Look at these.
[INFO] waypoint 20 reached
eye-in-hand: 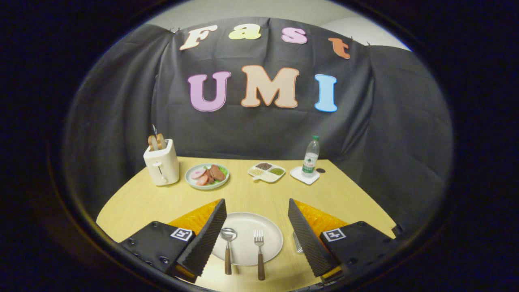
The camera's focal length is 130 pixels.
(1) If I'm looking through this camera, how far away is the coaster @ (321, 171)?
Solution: 73.6 cm
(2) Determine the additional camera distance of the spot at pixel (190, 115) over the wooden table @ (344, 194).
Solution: 22.0 cm
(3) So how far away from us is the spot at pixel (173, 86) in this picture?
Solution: 61.7 cm
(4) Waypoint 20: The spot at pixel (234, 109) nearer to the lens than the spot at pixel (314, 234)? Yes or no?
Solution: no
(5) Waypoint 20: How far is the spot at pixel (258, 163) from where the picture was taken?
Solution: 75.4 cm
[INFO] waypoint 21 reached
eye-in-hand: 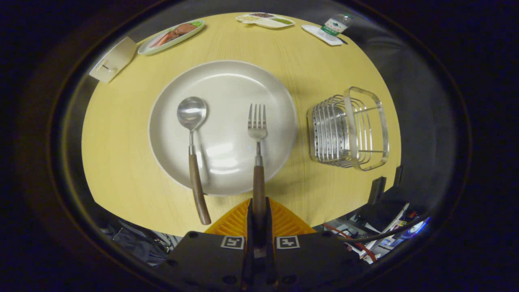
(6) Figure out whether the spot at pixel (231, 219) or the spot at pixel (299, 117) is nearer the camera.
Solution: the spot at pixel (231, 219)
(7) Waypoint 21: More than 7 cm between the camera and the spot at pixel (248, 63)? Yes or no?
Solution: yes
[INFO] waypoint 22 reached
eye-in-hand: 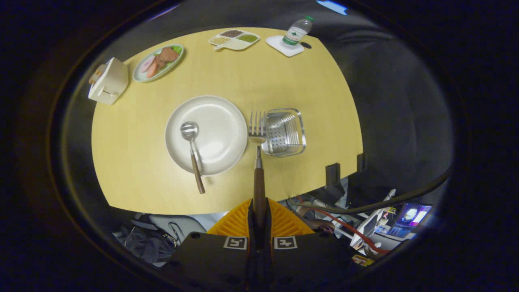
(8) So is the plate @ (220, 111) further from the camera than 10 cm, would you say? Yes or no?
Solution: yes
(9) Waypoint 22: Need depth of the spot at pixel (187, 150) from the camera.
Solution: 29.4 cm
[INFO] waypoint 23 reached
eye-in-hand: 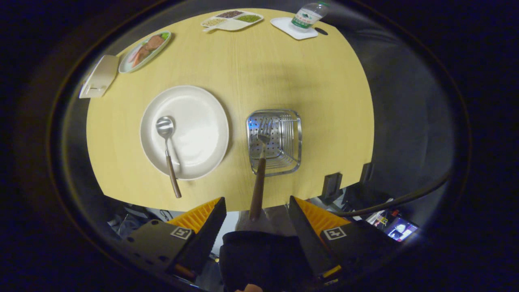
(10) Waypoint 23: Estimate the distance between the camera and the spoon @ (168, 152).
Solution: 22.2 cm
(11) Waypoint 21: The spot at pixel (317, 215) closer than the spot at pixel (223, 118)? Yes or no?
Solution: no
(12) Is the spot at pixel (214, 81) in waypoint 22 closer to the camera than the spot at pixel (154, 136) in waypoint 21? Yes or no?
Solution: no
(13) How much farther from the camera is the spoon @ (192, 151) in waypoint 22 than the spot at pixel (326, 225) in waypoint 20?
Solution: 20.0 cm
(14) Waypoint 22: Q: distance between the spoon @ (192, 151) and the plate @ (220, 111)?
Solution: 13.3 cm
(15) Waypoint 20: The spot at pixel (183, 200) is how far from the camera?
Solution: 40.4 cm
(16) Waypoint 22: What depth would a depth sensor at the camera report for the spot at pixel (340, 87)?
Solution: 40.5 cm
